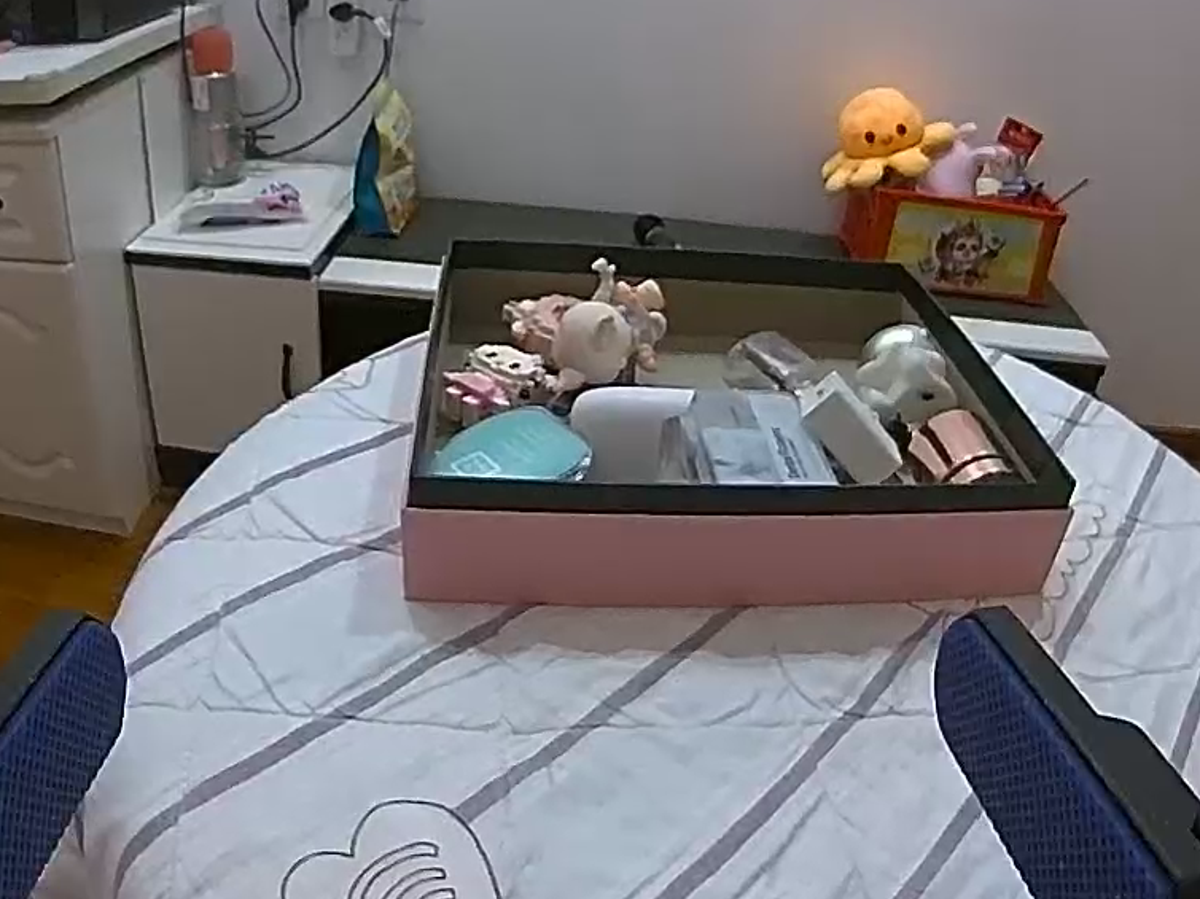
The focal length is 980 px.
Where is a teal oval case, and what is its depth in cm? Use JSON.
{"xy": [508, 446], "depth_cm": 41.6}
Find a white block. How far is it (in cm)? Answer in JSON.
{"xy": [853, 424], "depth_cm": 43.2}
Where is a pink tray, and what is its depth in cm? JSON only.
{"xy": [728, 551], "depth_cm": 37.0}
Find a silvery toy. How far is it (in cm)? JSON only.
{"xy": [903, 363], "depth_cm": 47.7}
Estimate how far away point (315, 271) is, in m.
1.37
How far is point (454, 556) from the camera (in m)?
0.37
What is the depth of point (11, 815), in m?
0.08
